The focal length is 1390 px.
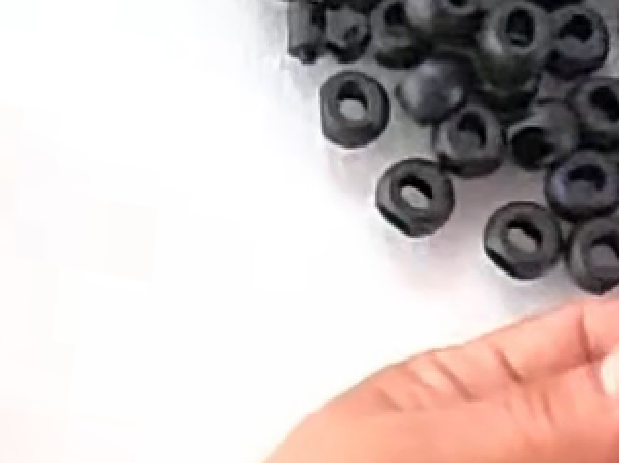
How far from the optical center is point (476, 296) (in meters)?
0.325

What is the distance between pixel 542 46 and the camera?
331mm

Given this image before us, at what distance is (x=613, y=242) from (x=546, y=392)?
2.95 inches

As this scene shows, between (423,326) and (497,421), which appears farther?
(423,326)

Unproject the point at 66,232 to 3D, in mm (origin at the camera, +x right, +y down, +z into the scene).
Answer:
(-57, 0, 330)

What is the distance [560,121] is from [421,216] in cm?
4.0

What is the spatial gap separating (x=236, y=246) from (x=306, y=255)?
0.66 inches

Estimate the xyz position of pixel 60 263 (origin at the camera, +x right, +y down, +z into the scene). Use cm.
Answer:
(-5.9, 0.7, 32.9)

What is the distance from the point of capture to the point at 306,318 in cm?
32.9

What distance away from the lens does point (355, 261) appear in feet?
1.082

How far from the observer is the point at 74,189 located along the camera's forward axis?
331 millimetres

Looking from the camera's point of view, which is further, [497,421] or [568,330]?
[568,330]

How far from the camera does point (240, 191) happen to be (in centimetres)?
33.4

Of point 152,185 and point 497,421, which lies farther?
point 152,185

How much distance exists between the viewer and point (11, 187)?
0.330m

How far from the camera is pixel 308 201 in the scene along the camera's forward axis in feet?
1.092

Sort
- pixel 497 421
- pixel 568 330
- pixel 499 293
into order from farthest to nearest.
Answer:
1. pixel 499 293
2. pixel 568 330
3. pixel 497 421

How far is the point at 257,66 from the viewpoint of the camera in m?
0.336

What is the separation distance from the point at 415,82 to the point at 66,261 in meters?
0.092

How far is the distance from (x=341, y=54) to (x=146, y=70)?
47mm

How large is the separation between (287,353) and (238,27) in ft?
0.262

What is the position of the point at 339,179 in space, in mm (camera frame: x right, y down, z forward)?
(7, -13, 333)

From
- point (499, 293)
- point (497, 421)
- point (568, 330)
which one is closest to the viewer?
point (497, 421)
